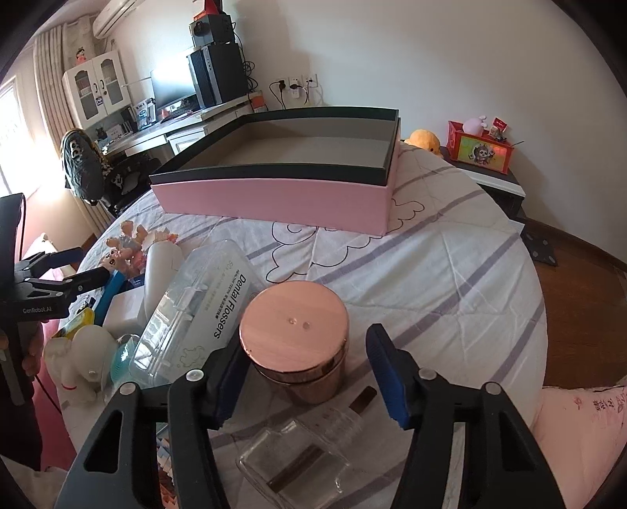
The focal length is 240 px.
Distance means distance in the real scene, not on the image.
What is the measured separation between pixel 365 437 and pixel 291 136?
0.428 metres

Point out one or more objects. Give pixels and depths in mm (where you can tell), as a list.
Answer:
- copper-lidded jar (298, 345): 83 mm
- clear glass bottle (298, 458)
- floss case (207, 309): 102 mm

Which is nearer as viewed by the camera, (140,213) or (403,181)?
(403,181)

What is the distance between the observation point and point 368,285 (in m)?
0.159

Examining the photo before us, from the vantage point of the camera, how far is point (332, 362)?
0.268 ft

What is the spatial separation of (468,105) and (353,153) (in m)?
1.160

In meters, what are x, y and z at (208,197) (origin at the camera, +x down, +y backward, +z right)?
(-0.074, -0.232, -0.106)

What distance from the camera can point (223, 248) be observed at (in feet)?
0.389

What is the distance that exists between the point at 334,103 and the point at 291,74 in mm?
312

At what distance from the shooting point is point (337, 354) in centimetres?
8.2

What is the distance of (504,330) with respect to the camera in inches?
4.57

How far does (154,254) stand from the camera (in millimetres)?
138

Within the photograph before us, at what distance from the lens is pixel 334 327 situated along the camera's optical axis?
86 millimetres

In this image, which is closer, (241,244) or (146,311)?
(146,311)

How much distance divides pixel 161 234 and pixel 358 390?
0.213 metres

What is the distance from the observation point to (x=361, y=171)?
0.525ft

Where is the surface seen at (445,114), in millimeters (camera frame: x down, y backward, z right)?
(-818, -934, 723)

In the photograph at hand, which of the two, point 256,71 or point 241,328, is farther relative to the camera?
point 256,71
